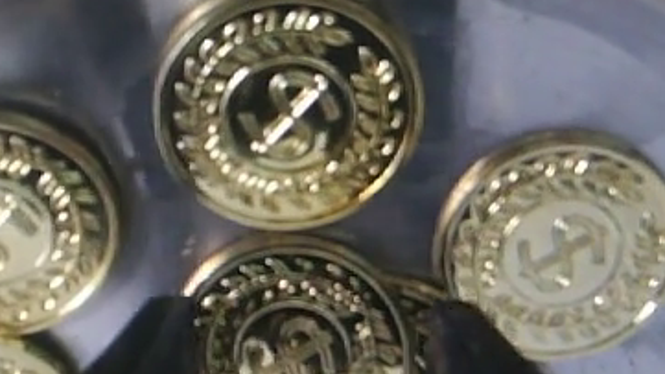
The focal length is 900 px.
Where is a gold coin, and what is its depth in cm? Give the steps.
Pixel: (288, 98)
Endpoints: (157, 106), (420, 106)
Apparent span = 420 - 157 = 263 px
Physical span ≈ 3.5 cm
Distance from the camera = focal length · physical span / apparent span = 900 · 3.5 / 263 = 12.0 cm
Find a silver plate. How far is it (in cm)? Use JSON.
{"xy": [555, 8], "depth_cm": 11.7}
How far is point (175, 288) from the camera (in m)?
0.128
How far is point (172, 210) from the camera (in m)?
0.124
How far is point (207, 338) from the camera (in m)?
0.126
